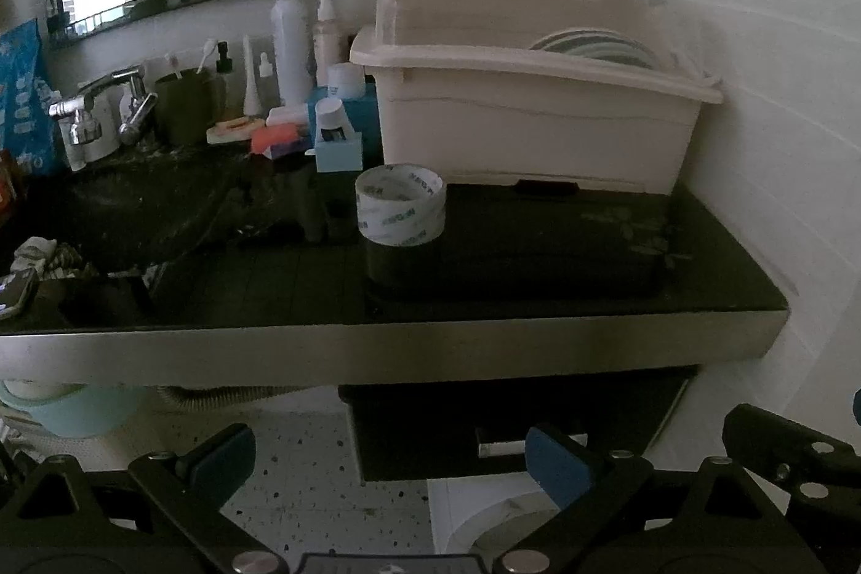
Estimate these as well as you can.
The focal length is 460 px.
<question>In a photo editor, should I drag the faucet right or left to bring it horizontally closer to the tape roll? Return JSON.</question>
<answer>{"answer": "right"}</answer>
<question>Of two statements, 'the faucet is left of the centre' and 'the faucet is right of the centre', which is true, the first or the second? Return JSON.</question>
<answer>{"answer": "the first"}</answer>
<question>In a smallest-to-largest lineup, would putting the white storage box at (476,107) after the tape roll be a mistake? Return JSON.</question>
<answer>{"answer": "no"}</answer>
